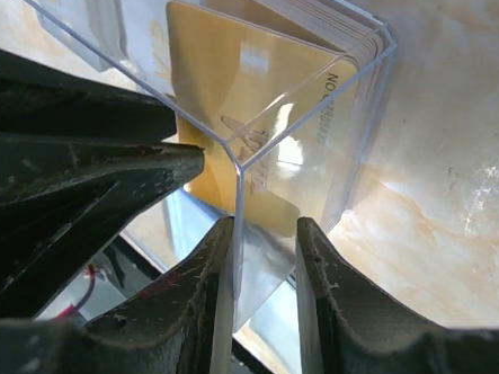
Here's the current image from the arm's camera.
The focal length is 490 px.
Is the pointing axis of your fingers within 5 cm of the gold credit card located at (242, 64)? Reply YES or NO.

YES

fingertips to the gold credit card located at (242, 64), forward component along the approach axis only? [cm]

about 2.8 cm

